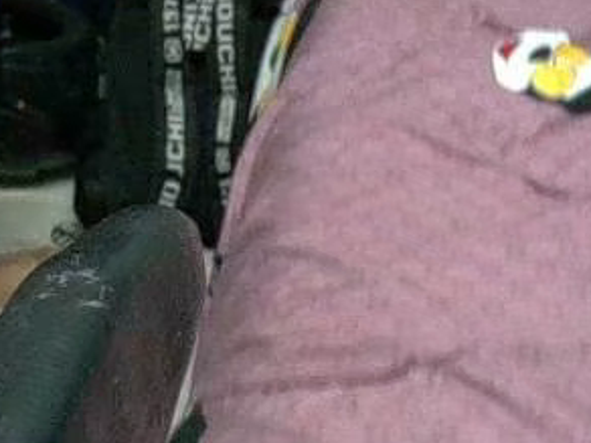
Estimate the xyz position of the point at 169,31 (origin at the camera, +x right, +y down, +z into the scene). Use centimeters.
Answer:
(-15.2, -23.2, 101.8)

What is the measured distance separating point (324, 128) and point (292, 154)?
3.4cm

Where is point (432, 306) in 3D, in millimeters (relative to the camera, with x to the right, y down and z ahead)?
(77, 48, 458)

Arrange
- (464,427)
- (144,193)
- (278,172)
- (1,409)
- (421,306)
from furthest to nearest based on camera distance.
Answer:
1. (144,193)
2. (278,172)
3. (421,306)
4. (464,427)
5. (1,409)

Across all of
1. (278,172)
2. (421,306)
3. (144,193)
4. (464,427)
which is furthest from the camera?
(144,193)

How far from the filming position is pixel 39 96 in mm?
1096

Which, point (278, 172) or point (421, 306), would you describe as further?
point (278, 172)

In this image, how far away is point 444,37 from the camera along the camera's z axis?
70.3 cm

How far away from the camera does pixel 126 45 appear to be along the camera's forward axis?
1041mm

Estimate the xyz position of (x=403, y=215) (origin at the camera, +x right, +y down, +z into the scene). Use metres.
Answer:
(0.070, -0.004, 0.528)

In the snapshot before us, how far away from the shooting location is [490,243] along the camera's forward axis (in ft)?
1.650

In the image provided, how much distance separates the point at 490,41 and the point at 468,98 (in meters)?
0.094

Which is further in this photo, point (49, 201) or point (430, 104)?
point (49, 201)

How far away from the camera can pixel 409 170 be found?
56.6 centimetres

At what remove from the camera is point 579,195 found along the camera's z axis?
540mm

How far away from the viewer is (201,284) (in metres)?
0.109

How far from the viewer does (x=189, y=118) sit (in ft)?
3.401

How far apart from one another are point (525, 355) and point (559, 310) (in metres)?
0.043

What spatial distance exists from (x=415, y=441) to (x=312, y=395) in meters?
0.060

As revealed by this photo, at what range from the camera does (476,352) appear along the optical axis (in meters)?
0.429

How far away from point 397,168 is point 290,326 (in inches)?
6.30

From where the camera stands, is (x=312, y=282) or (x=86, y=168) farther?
(x=86, y=168)

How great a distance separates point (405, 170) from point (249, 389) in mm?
202
